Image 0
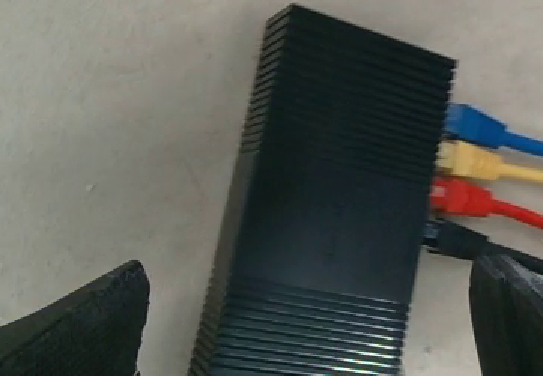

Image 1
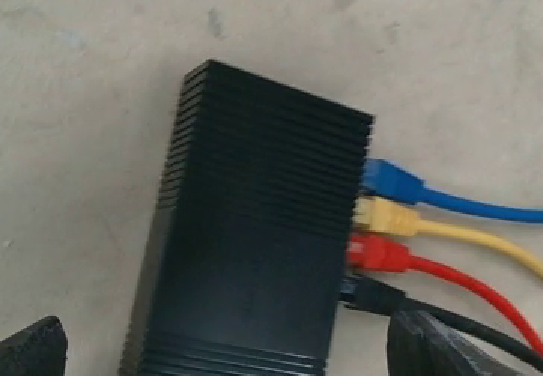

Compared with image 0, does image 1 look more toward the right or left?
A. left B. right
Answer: B. right
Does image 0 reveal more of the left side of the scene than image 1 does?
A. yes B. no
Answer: A. yes
